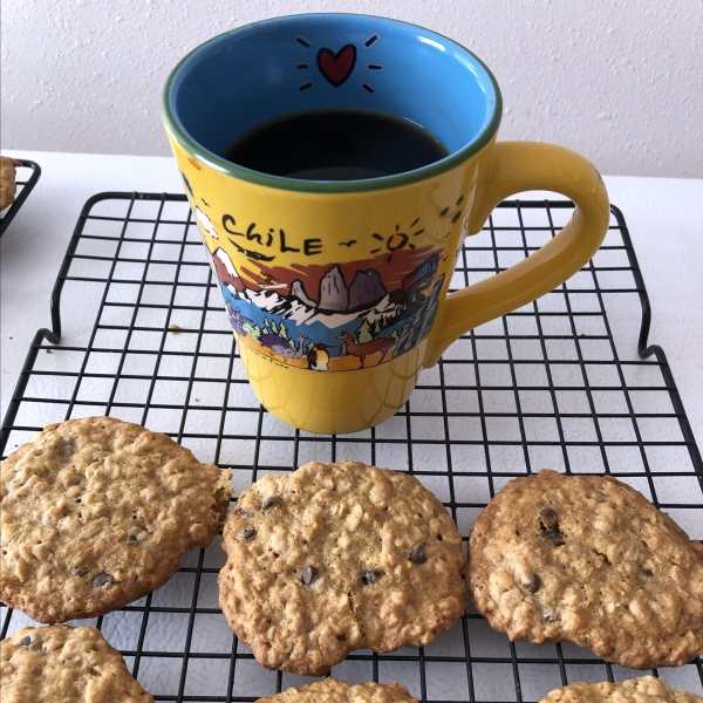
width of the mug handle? I'd say 3.7 centimetres.
